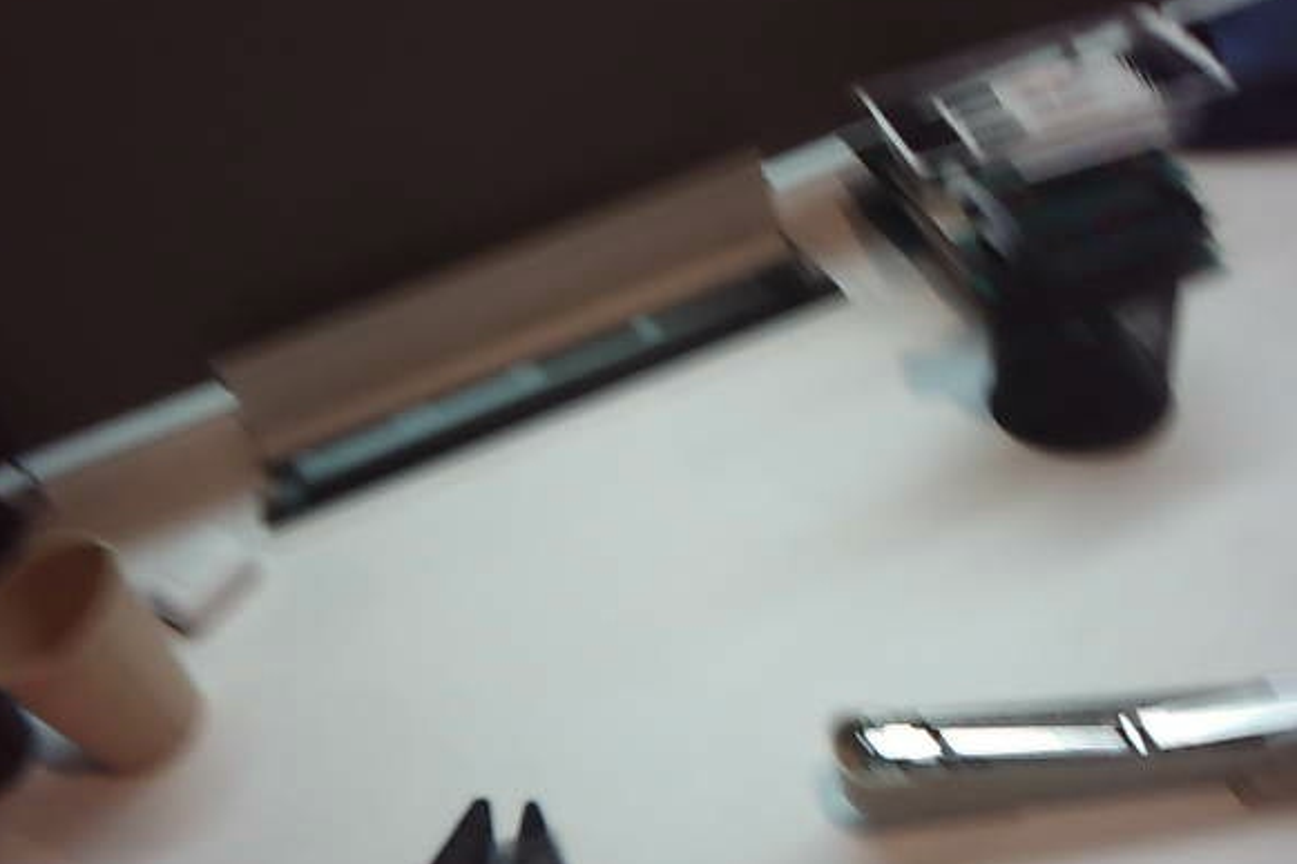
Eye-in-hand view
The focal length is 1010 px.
* **the paper cup near (103,682) max extent:** 10.7 centimeters
